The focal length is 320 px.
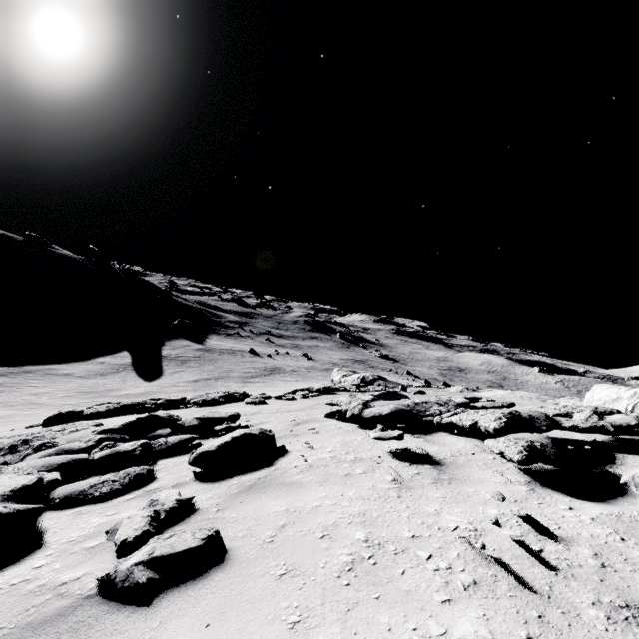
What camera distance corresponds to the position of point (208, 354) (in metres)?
58.4

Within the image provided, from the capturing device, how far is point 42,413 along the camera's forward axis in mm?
23797

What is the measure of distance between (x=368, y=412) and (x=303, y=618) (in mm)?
5099

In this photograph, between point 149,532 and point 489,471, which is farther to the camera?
point 489,471

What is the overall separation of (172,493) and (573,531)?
347 centimetres

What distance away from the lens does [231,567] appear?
206 centimetres

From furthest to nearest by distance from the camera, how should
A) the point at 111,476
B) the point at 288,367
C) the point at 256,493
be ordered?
the point at 288,367 → the point at 111,476 → the point at 256,493

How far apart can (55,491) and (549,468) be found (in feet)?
19.6

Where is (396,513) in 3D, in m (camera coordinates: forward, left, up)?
(2.66, -0.64, -1.61)

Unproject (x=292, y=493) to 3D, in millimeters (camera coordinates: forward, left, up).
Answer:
(3148, 271, -1717)

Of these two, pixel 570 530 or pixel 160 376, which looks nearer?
pixel 570 530

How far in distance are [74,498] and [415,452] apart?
4.30 metres

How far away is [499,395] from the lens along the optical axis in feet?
74.4

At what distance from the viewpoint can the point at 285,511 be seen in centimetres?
275

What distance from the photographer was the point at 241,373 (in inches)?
1880

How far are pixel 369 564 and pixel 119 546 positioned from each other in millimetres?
1870

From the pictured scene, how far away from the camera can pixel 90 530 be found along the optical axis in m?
2.90

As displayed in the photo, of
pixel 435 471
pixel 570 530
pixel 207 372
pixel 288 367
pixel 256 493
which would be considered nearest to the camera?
pixel 570 530

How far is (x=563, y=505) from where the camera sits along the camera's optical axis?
2822mm

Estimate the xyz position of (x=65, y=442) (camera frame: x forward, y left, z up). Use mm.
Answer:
(6062, 4822, -2340)

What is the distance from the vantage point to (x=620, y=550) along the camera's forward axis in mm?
2123

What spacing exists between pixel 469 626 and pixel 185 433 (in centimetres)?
723

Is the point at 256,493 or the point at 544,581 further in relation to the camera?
the point at 256,493
